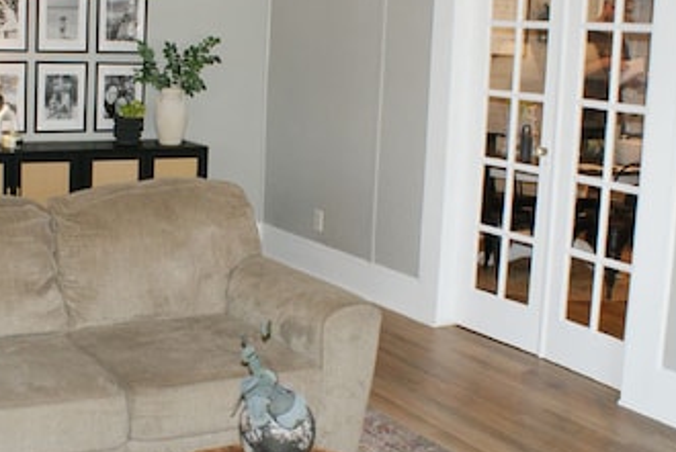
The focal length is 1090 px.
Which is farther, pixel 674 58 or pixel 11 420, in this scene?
pixel 674 58

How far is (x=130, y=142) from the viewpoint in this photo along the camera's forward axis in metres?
6.45

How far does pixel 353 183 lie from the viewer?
640 centimetres

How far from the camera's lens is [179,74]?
6.65 m

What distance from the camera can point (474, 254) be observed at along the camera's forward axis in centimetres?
570

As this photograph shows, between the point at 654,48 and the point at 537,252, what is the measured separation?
1197 millimetres

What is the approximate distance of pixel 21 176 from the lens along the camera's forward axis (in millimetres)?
5960

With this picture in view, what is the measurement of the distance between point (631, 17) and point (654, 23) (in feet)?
1.00

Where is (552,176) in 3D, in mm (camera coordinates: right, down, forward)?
(979, -229, 5159)

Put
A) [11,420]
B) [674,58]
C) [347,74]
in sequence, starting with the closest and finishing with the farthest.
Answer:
[11,420] < [674,58] < [347,74]

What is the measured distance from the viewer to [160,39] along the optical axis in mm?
6794

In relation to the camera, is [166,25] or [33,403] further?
[166,25]

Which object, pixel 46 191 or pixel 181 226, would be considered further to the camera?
pixel 46 191

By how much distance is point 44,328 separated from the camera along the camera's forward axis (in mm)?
3673

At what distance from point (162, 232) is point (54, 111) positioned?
2.83 meters

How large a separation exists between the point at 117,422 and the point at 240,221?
115 centimetres

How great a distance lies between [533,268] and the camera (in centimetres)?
529

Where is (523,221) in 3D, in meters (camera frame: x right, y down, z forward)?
(0.88, -0.02, 5.38)

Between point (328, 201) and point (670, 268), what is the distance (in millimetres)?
2581

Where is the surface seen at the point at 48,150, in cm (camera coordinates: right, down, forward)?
(-163, -43, 604)

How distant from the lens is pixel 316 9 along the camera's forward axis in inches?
263

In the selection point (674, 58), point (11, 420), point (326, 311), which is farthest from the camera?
point (674, 58)

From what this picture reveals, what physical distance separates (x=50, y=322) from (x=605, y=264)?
8.10 feet
